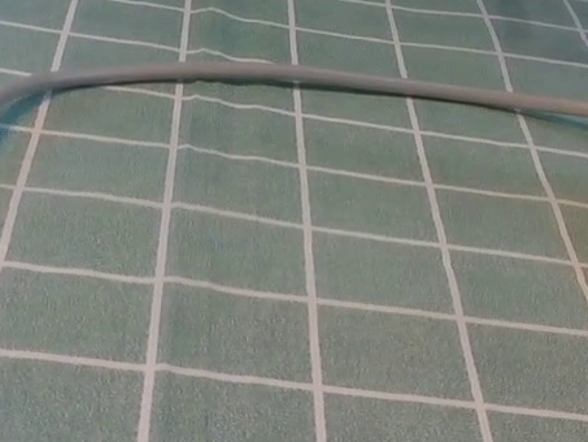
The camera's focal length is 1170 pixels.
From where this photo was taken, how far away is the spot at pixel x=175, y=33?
Roughly 51.1 cm.
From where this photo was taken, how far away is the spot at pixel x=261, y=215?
Roughly 40.7 cm.
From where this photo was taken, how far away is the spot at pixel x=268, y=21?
Roughly 53.6 cm.
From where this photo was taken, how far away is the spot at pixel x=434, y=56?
Roughly 53.4 cm.
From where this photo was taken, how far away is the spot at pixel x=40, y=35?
Roughly 48.8 cm.
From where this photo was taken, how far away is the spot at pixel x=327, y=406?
Roughly 33.3 cm.
